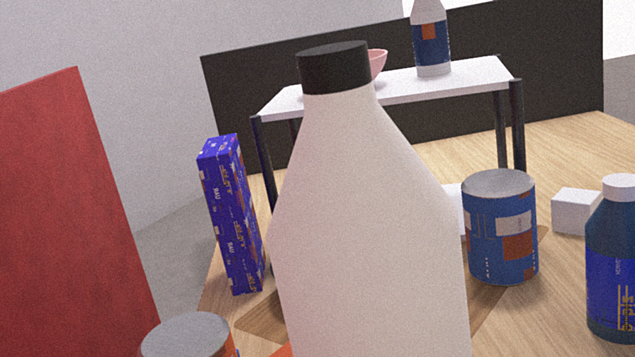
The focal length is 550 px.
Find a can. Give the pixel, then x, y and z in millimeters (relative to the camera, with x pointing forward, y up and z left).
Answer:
[500, 227], at (557, -49, -185)

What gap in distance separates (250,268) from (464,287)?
0.435 meters

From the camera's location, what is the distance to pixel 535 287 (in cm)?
57.5

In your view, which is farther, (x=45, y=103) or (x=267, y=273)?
(x=45, y=103)

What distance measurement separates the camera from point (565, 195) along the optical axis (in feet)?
2.183

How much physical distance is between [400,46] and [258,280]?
56.7cm

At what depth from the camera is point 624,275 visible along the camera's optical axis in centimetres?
45.1

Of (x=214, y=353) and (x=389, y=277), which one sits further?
(x=214, y=353)

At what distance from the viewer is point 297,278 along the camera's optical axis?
22.7 cm

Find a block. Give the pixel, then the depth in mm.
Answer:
(573,210), 648 mm

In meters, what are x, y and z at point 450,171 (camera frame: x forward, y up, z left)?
(0.923, 0.011, -0.223)

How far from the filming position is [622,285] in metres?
0.455

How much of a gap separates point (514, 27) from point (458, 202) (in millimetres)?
432

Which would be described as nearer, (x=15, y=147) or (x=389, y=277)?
(x=389, y=277)

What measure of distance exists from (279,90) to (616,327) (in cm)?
72.4

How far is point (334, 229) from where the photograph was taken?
21.7cm

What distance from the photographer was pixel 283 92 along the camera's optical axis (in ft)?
2.612

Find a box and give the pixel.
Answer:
(232, 213)

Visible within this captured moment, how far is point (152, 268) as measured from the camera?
2.666 m

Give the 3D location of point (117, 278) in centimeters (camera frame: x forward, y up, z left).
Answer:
(103.5, -18.8, 37.6)
